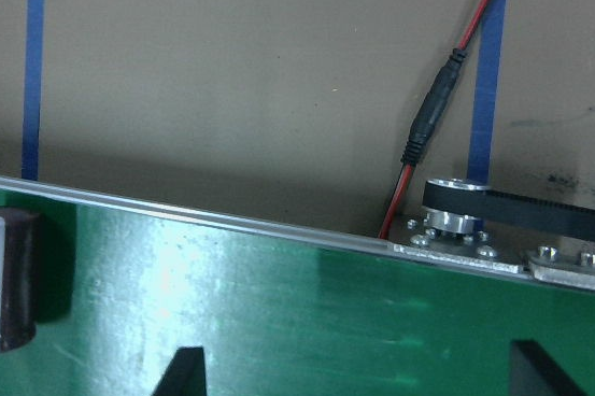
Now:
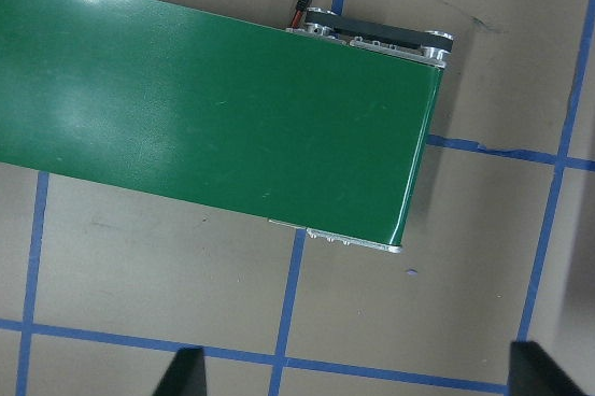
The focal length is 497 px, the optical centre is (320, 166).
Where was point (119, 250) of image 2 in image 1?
out of view
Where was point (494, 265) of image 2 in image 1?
out of view
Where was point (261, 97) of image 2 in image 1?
[349, 382]
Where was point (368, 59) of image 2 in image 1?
[578, 302]
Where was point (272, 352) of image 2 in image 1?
out of view
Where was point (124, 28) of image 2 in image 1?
[88, 261]
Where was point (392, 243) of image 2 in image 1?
out of view
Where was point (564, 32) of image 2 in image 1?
out of view
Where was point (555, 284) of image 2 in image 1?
out of view
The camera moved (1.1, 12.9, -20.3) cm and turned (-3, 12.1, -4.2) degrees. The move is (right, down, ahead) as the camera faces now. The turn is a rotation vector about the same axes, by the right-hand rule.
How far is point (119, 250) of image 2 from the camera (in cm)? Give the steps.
Match in image 1: out of view, so can't triangulate
Estimated depth ~ 47.4 cm
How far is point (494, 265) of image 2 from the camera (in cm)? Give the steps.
Match in image 1: out of view, so can't triangulate
Estimated depth ~ 49.4 cm
